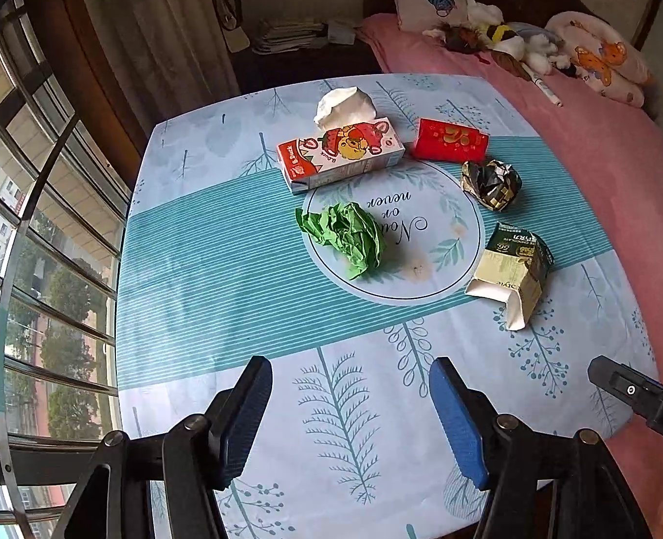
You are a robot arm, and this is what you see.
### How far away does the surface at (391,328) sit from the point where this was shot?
Around 0.265m

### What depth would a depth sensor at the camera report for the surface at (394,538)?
Around 0.177m

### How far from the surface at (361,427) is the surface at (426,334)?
Around 0.102m

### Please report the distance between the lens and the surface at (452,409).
Around 0.085m

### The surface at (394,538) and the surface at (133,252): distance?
Around 0.417m

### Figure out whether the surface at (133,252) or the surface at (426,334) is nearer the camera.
The surface at (426,334)

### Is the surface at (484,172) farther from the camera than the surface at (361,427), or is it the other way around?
The surface at (484,172)

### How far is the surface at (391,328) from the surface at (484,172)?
Around 0.201m

